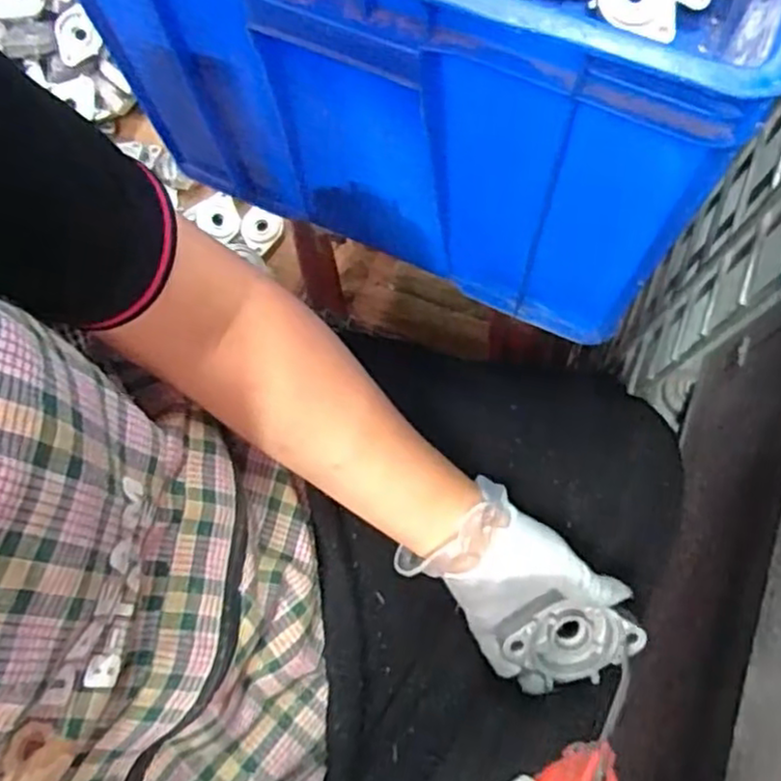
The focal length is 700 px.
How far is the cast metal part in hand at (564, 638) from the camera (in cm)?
50.3
